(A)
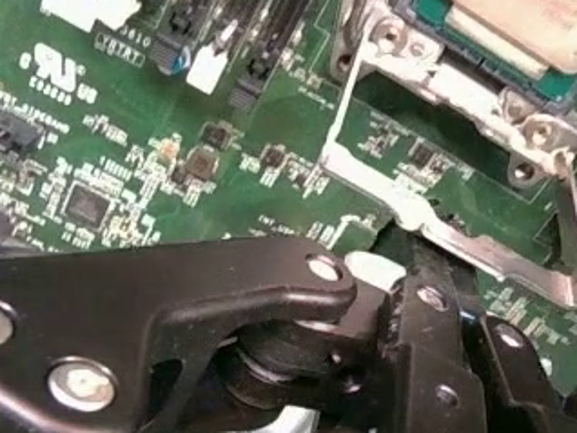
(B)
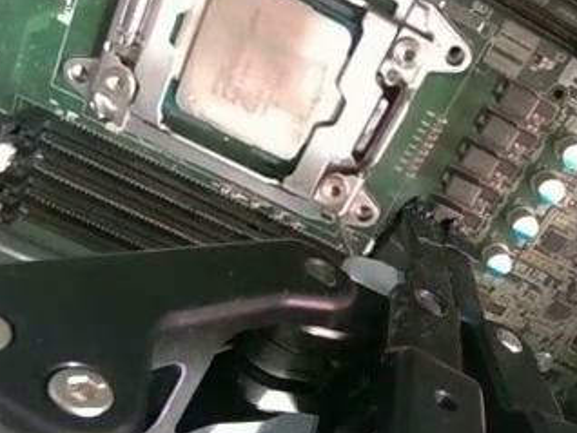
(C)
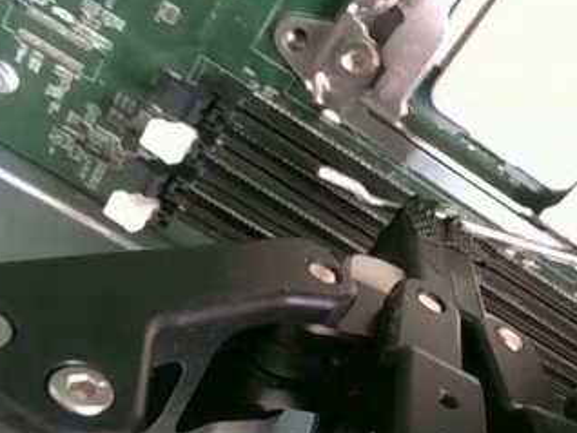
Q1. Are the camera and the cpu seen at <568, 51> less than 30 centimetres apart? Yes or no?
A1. yes

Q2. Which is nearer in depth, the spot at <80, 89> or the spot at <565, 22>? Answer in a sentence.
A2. The spot at <565, 22> is in front.

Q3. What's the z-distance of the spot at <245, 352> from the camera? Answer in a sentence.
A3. That's 10.7 centimetres.

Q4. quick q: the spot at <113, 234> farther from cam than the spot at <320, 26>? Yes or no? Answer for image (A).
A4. yes

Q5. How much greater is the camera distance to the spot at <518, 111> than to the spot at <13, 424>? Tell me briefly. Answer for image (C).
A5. Close to 8.3 centimetres.

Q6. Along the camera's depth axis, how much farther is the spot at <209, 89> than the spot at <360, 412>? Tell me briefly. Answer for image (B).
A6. Close to 11.4 centimetres.

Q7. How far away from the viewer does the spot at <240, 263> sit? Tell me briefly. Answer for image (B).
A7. Somewhere near 10.3 centimetres.

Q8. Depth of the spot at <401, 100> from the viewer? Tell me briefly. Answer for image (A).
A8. About 19.1 centimetres from the camera.

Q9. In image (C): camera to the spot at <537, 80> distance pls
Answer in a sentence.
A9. The camera is 14.5 centimetres from the spot at <537, 80>.

